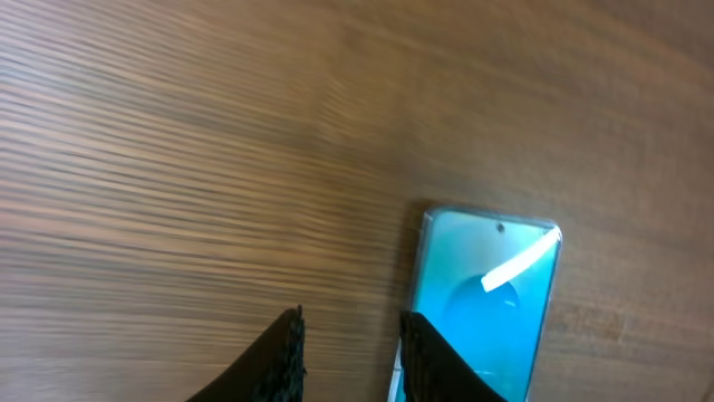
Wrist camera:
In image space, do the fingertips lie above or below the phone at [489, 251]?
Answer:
below
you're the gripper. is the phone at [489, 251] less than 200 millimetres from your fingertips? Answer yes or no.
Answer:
yes
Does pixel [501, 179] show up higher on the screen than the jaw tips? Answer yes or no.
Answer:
yes
